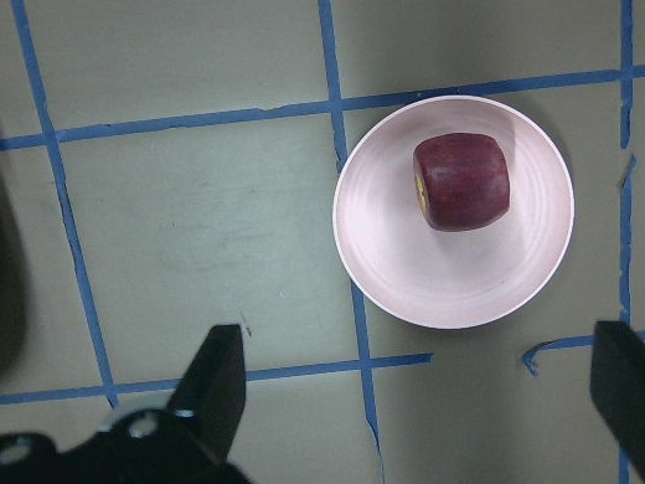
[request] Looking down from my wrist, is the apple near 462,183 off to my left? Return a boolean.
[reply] false
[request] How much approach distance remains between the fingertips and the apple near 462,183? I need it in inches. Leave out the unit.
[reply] 10.4
